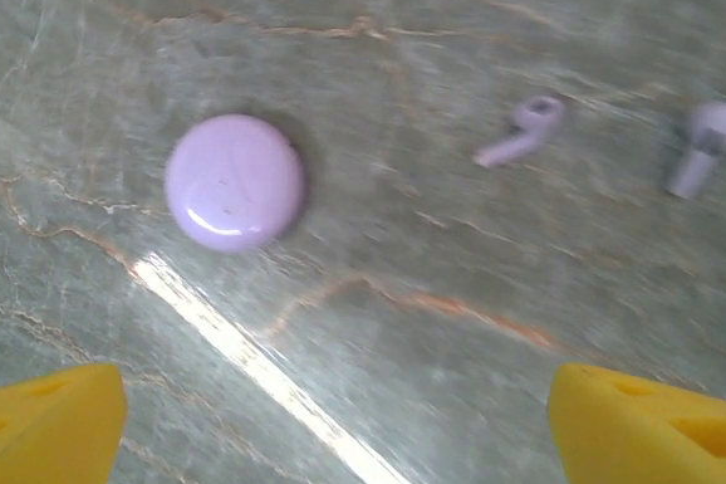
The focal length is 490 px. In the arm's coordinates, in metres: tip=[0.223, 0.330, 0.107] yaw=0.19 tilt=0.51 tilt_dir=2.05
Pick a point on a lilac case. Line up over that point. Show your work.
Lilac case: pixel (235, 181)
Where the gripper would land: (373, 304)
Error right in the picture ≈ -0.045 m
Error up in the picture ≈ 0.044 m
Picture right, in the arm's axes = (cos(yaw), sin(yaw)) = (cos(0.19), sin(0.19)) = (0.982, 0.189)
Picture up, in the arm's axes = (-sin(yaw), cos(yaw)) = (-0.189, 0.982)
Move = error right × picture right + error up × picture up = -0.045 × (0.982, 0.189) + 0.044 × (-0.189, 0.982) = (-0.053, 0.035) m
Target = tip + move = (0.223, 0.330) + (-0.053, 0.035) = (0.170, 0.365) m
Distance to move = √((-0.053)² + 0.035²) = 0.064 m
Lined up to begin with (within 0.02 m)? 0.064 ≥ 0.02, so no
